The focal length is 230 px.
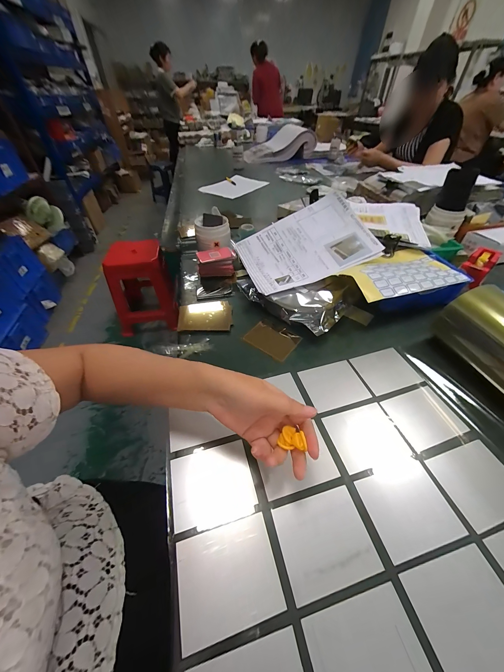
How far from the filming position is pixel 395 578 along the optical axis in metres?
0.243

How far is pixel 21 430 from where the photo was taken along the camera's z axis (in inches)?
7.74

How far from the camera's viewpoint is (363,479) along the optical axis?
11.94 inches

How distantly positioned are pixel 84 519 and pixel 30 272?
5.738ft

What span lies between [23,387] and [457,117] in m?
1.761

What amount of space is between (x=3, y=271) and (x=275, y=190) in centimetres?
150.2

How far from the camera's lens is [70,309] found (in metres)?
1.690

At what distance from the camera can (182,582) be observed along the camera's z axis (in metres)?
0.241

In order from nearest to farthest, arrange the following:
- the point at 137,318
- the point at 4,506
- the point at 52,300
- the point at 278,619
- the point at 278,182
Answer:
the point at 4,506 → the point at 278,619 → the point at 278,182 → the point at 137,318 → the point at 52,300

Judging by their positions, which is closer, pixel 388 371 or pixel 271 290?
pixel 388 371

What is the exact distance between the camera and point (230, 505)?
287mm

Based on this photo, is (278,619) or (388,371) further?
(388,371)

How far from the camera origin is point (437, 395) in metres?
0.389

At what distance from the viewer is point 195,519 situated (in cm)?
27.6

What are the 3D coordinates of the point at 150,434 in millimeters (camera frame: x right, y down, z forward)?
(-462, 446, 1064)

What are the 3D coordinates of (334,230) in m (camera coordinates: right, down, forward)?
(0.196, -0.251, 0.557)

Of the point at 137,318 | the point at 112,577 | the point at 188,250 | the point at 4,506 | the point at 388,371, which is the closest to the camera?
the point at 4,506

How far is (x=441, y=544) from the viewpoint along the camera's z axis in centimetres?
25.9

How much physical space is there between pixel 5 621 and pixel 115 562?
0.183 m

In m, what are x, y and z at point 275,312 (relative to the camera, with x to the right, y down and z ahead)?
(0.051, -0.050, 0.501)

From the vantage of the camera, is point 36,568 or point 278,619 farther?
point 278,619

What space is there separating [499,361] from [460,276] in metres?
0.203

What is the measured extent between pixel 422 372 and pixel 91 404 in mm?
1373
